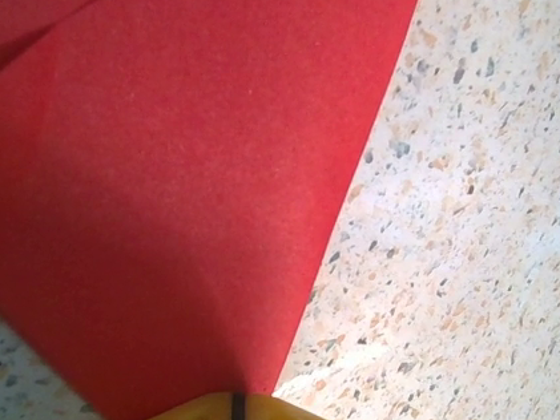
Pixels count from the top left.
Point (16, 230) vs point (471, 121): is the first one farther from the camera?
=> no
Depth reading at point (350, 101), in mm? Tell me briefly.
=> Somewhere near 85mm.
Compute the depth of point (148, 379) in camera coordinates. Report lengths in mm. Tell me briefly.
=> Roughly 77mm from the viewpoint.
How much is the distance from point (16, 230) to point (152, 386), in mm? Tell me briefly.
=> Roughly 34mm.
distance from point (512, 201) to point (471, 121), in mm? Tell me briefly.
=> Best guess: 32mm.
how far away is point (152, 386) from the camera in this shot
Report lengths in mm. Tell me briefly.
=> 78mm from the camera.
